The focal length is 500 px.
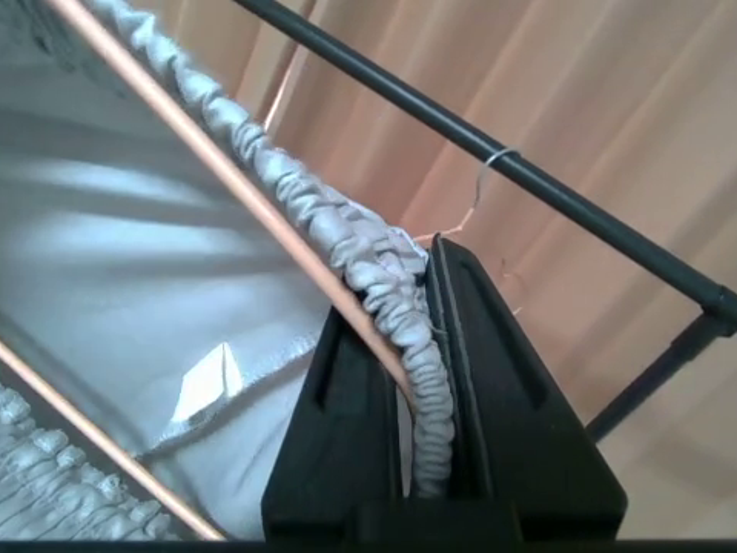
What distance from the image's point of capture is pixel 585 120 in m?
0.680

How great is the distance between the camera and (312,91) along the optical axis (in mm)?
772

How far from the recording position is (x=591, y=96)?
66.5cm

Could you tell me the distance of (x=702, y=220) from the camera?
677mm

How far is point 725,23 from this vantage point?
579 mm

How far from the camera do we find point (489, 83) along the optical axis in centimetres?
69.7

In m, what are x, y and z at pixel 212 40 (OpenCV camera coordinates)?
(-0.246, -0.374, 0.783)

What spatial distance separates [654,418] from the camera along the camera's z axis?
82.5 cm

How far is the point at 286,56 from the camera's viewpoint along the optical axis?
0.764 m

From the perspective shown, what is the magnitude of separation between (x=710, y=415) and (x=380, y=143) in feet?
2.275

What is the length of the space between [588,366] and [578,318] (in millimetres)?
92

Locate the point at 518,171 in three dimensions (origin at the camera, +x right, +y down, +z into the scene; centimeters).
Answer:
(12.0, -8.4, 39.5)

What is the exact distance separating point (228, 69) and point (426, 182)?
0.368m

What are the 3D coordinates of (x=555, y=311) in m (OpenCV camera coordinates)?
(0.307, 0.057, 0.808)

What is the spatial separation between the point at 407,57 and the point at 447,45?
6.1cm

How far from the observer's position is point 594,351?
811mm

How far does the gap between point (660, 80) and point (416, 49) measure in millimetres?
327

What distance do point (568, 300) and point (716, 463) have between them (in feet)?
1.255
